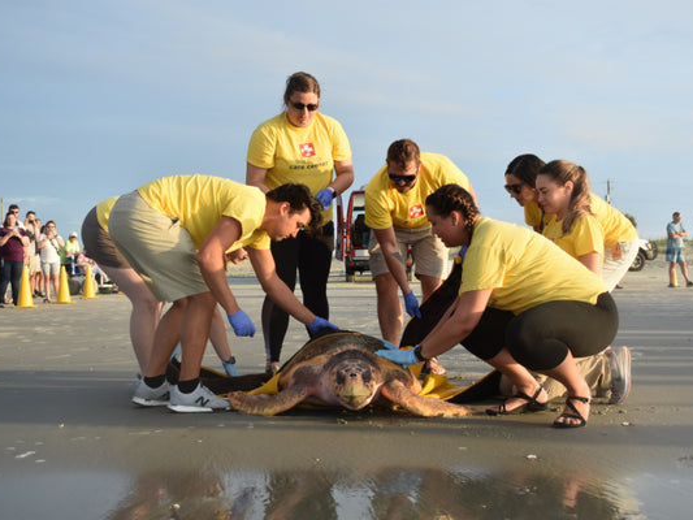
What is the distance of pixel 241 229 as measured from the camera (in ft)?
11.9

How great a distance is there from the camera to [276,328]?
15.8 ft

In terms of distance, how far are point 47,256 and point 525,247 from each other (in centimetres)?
1268

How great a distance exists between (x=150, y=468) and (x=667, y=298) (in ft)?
38.3

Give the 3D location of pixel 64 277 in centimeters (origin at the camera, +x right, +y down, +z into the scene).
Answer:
(-587, 36, 1367)

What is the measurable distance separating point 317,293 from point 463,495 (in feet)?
9.17

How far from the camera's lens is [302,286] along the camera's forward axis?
16.5 ft

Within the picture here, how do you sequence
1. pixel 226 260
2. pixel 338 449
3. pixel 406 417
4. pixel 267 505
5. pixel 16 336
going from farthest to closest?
pixel 16 336
pixel 226 260
pixel 406 417
pixel 338 449
pixel 267 505

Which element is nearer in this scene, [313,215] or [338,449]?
[338,449]

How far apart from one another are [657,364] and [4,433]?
4.54 meters

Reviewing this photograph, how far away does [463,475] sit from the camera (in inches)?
100.0

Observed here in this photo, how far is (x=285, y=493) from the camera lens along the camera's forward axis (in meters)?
2.35

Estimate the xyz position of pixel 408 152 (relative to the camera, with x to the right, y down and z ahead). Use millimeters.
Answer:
(421, -724, 4410)

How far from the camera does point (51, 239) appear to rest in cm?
1494

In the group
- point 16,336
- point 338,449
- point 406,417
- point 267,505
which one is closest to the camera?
point 267,505

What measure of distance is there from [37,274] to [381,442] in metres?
14.4

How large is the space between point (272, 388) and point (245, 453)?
3.49ft

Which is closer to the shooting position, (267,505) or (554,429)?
(267,505)

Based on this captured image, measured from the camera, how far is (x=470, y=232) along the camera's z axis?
3.47 metres

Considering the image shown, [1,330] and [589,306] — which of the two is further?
[1,330]

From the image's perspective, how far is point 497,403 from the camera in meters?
3.98

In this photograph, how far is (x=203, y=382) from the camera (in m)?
4.29

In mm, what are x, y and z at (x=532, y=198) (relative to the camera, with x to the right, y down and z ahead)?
(1290, -428, 4528)
